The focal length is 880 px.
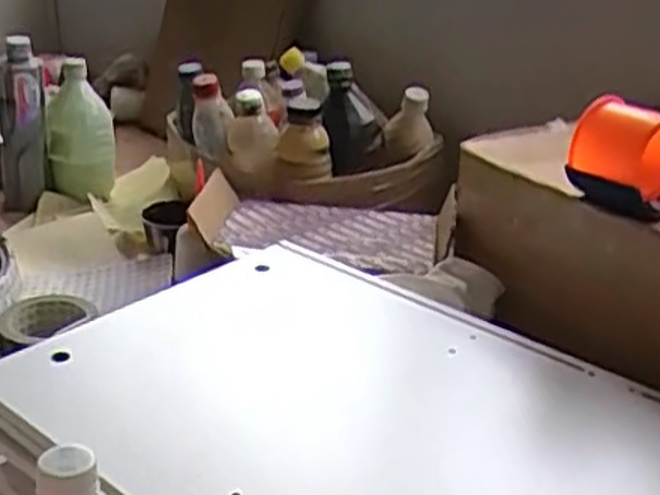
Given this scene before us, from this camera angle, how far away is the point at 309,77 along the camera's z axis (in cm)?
102.0

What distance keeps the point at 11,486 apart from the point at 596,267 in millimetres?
490

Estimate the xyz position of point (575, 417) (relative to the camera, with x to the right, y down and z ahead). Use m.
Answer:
(0.200, 0.139, 0.723)

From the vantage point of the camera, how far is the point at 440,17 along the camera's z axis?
906mm

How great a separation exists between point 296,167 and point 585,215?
30.8 centimetres

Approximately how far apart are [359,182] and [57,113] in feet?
1.147

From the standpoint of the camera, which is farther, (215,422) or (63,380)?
(215,422)

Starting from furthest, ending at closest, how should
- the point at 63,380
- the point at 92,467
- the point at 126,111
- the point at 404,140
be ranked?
1. the point at 126,111
2. the point at 404,140
3. the point at 63,380
4. the point at 92,467

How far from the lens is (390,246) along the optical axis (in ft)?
2.775

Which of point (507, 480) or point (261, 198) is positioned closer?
point (507, 480)

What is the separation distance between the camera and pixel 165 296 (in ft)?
2.402

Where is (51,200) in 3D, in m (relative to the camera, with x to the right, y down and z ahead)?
(-0.335, -0.057, 1.050)

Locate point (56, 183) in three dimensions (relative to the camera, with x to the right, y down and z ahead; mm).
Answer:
(-337, -79, 1072)

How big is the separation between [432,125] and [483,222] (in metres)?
0.239

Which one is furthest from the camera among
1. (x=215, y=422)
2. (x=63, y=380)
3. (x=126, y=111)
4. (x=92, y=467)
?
(x=126, y=111)

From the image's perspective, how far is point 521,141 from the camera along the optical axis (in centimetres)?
84.0

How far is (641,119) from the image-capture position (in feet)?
2.159

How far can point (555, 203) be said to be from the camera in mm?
744

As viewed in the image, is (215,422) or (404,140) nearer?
(215,422)

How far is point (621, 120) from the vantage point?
2.164ft

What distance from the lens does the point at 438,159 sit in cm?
101.1

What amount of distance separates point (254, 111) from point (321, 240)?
167mm

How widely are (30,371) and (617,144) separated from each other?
465mm
